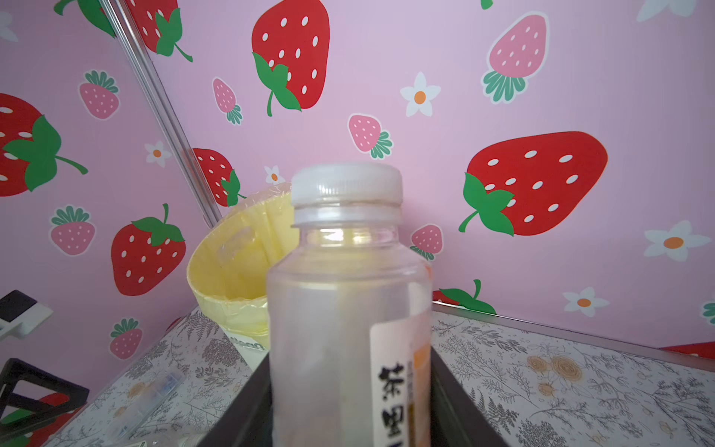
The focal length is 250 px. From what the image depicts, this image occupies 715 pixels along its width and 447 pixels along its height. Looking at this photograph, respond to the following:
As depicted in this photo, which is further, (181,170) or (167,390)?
(181,170)

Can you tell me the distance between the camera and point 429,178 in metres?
0.467

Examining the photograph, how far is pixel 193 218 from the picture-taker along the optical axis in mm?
749

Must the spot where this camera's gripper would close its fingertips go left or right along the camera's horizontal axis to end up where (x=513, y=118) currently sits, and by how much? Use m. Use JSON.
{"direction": "right", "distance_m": 0.238}

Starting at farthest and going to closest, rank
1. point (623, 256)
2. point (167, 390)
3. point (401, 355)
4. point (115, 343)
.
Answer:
1. point (115, 343)
2. point (167, 390)
3. point (623, 256)
4. point (401, 355)

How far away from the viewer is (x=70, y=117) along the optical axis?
514mm

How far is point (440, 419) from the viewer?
0.071m

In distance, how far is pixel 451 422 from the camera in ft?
0.207

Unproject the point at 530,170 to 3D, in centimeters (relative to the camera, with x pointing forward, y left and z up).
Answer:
(39.2, -27.7, 6.9)

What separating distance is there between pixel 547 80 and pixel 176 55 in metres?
0.733

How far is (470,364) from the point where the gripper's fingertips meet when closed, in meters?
0.455

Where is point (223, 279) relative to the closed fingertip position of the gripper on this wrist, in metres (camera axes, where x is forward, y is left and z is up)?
(0.288, 0.196, -0.038)

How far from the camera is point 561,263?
1.431 ft

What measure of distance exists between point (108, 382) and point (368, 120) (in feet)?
2.699

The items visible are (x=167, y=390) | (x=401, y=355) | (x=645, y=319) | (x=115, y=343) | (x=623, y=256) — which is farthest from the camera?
(x=115, y=343)

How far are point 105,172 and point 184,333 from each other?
401 millimetres

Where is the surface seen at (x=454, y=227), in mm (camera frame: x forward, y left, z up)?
(490, -197, -17)

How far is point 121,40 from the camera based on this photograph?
57.3 centimetres

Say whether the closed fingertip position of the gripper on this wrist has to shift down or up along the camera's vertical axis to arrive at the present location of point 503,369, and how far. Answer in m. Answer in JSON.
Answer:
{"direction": "down", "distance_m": 0.194}

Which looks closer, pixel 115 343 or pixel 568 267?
pixel 568 267

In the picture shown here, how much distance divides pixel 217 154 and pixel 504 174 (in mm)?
679

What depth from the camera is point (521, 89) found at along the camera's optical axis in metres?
0.350

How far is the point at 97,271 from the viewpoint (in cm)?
56.6

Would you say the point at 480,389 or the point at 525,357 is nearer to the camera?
the point at 480,389

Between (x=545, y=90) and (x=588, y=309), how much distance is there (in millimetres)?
373

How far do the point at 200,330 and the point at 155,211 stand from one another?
0.313 meters

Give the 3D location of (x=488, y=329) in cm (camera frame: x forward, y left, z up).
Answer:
(49.7, -26.8, -20.7)
